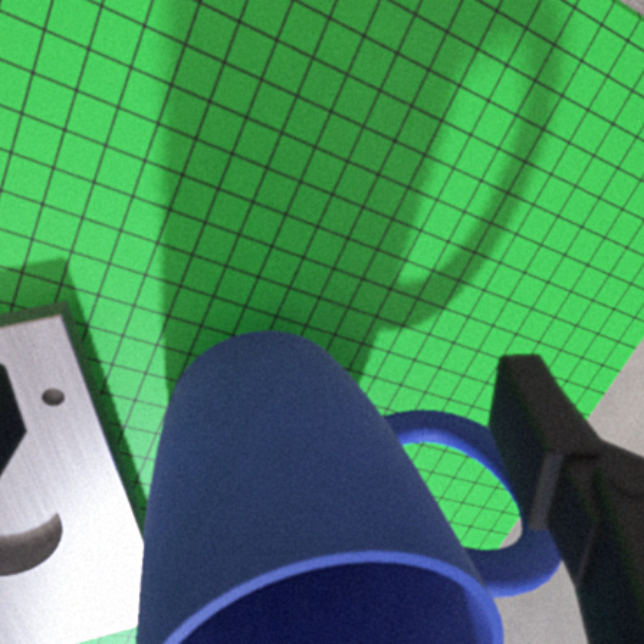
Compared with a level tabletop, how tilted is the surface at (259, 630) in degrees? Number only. 88
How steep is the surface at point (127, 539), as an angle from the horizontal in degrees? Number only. 0
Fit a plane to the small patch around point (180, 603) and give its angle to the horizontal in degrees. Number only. 90
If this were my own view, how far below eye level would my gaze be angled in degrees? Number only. 60
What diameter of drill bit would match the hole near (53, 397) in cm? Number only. 0.6
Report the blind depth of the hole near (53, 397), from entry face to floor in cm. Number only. 0.3
